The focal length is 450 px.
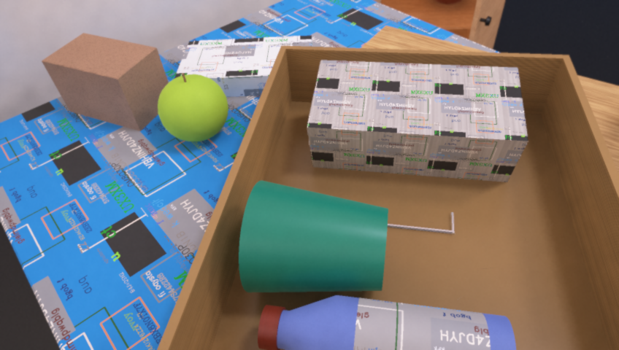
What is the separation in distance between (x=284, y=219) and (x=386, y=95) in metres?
0.180

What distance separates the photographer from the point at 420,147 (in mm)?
413

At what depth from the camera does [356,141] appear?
420 mm

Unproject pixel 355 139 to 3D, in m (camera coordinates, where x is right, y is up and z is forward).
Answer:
(0.043, 0.033, 0.418)

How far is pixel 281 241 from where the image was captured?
0.310 metres

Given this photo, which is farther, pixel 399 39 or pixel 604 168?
pixel 399 39

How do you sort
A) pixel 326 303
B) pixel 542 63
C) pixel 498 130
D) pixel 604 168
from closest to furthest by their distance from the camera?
pixel 326 303
pixel 604 168
pixel 498 130
pixel 542 63

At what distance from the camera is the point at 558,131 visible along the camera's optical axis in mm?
448

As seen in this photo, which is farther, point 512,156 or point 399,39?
point 399,39

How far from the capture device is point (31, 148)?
0.521 meters

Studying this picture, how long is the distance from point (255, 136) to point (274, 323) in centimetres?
17.4

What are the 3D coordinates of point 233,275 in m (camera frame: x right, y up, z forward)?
(-0.064, -0.085, 0.378)

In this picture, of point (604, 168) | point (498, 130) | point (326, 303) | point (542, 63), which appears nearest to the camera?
point (326, 303)

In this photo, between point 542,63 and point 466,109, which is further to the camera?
point 542,63

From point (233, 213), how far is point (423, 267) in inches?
6.51

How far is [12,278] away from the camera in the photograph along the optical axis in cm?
122.6

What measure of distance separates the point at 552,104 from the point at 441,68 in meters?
0.132

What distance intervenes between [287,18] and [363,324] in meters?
0.546

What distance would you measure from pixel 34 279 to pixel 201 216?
0.152m

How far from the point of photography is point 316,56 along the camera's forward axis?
1.630 feet

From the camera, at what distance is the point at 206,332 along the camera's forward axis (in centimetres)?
32.5

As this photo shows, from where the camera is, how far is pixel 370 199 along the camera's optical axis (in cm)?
43.1

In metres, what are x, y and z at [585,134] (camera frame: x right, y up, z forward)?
(0.238, 0.035, 0.387)
